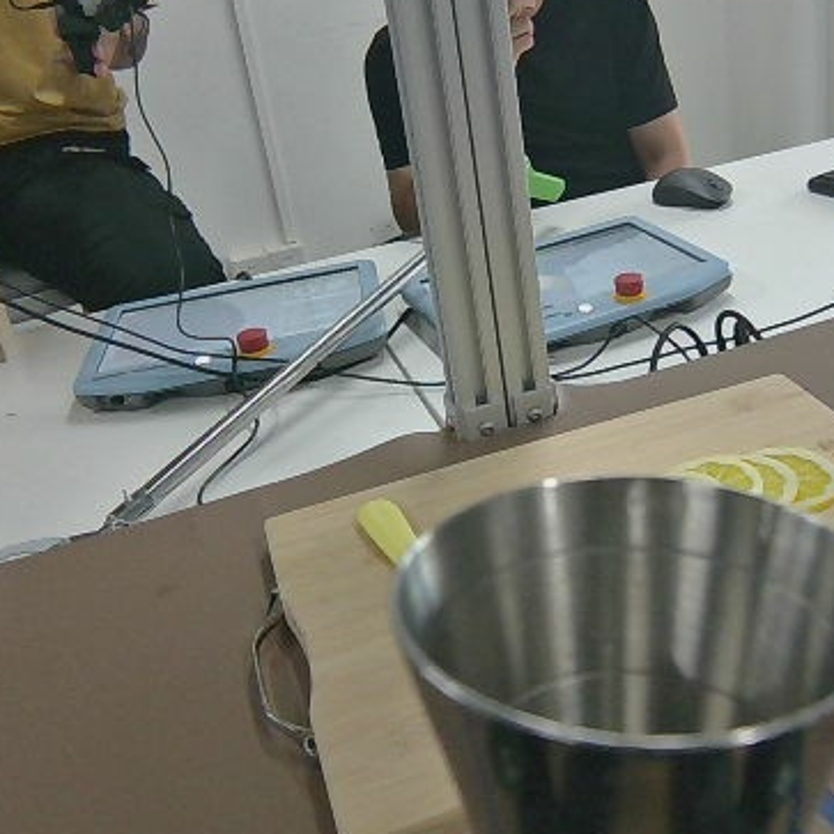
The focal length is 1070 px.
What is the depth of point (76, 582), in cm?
58.1
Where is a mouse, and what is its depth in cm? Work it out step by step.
Position in the image: (690, 187)
Edge pixels: (653, 187), (731, 187)
Size in the image = 731 - 653 = 78 px
Real size ≈ 9.9 cm
Distance from the camera = focal length × real size / size in the image = 1070 × 9.9 / 78 = 135.8 cm
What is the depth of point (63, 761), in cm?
46.3
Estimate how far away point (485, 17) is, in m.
0.574
